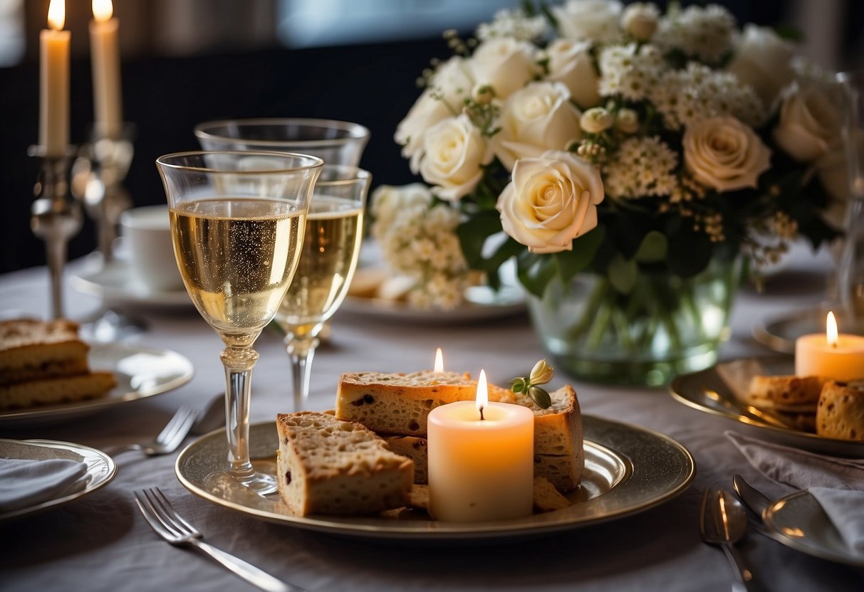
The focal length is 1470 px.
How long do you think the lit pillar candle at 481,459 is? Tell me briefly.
80 mm end to end.
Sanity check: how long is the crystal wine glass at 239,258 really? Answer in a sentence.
I'd put the crystal wine glass at 239,258 at 195 mm.
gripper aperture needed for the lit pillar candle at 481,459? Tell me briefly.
About 56 mm across.
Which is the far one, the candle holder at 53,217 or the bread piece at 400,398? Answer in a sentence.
The candle holder is further away.
